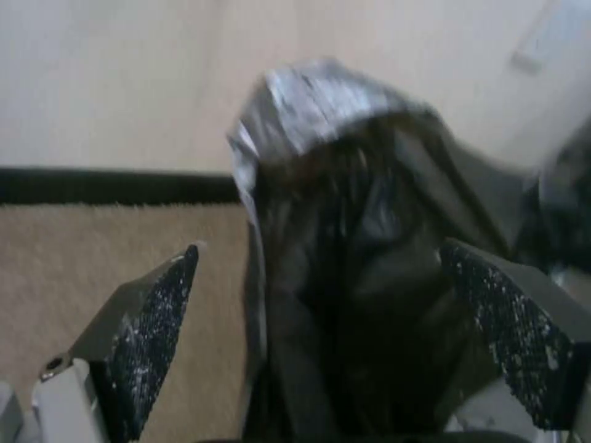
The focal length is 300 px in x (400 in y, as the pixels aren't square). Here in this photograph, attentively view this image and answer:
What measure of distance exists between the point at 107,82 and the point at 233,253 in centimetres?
26.6

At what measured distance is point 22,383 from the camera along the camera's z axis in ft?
1.139

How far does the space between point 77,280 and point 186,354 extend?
17.4 centimetres

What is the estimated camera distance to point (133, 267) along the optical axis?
458 mm

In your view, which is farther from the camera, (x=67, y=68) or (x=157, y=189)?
(x=157, y=189)

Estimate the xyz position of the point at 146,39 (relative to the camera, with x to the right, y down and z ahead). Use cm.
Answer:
(-18.0, -16.9, 36.2)

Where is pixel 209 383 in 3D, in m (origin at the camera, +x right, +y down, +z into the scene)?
(-0.118, 0.167, 0.417)

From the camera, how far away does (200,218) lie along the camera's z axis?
54.5 centimetres

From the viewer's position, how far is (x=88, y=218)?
1.547 feet

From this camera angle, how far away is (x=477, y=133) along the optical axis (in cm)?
63.5

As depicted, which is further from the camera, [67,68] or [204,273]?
[204,273]

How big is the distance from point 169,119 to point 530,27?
1.920ft

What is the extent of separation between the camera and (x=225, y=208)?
0.573m

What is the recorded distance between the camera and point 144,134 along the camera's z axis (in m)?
0.443

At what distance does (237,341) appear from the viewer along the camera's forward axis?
46.1cm

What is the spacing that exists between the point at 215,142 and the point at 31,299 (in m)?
0.296

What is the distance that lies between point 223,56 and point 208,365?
1.060ft

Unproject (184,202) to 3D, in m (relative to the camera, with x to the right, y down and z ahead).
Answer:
(-0.198, -0.031, 0.539)

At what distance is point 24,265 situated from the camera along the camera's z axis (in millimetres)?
410

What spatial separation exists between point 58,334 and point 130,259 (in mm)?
115
